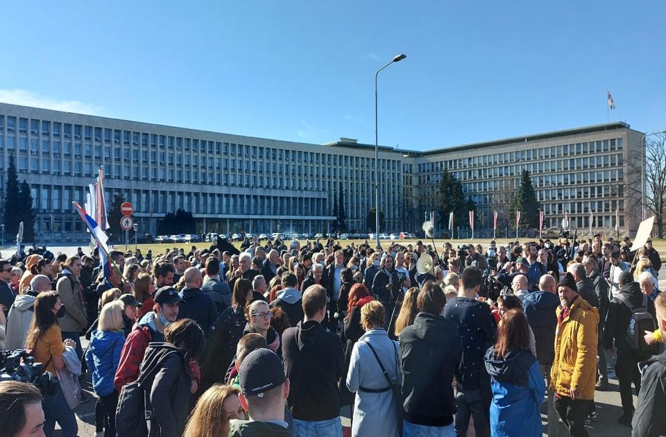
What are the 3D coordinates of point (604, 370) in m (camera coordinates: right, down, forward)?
(3.98, 2.23, 7.33)

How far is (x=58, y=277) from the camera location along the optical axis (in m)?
9.19

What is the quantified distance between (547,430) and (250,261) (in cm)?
569

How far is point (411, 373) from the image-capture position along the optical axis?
4.25 metres

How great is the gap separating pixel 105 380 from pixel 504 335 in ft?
12.4

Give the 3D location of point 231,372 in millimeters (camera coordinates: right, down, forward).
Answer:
(-795, 1202, 3912)

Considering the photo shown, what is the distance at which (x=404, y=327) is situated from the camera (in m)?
4.76

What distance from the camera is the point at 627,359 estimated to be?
5922mm

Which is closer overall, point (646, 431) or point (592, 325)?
point (646, 431)

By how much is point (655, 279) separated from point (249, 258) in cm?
712

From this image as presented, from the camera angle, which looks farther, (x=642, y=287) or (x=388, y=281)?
(x=388, y=281)

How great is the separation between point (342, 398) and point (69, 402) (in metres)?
2.77

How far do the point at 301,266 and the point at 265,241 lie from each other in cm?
4667

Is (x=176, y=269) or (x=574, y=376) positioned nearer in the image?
(x=574, y=376)

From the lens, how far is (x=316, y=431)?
13.6 feet

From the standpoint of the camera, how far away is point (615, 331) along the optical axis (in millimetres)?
6160

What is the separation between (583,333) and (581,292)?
9.11 ft

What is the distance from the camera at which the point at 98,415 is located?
17.6 feet

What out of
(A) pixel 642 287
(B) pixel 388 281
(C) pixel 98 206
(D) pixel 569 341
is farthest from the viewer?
(C) pixel 98 206

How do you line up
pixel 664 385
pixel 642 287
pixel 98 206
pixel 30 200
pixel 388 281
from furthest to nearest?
pixel 30 200, pixel 98 206, pixel 388 281, pixel 642 287, pixel 664 385

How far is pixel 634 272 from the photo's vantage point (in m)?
10.7

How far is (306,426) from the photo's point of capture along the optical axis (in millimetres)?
4145

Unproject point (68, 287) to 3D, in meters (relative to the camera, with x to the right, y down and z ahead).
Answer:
(-4.16, 1.08, 7.86)
